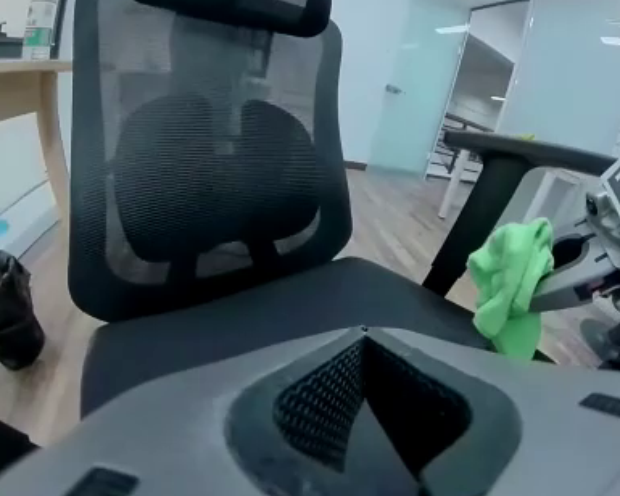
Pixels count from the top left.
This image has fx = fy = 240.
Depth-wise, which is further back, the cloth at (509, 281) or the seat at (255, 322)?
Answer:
The seat.
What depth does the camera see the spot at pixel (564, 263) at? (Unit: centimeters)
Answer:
17.0 cm.
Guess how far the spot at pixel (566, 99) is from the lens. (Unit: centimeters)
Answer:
102.5 cm.
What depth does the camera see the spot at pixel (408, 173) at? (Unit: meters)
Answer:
2.900 m.
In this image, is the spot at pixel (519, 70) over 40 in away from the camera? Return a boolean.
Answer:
True
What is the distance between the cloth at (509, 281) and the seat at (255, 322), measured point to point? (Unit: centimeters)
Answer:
30.9 cm.
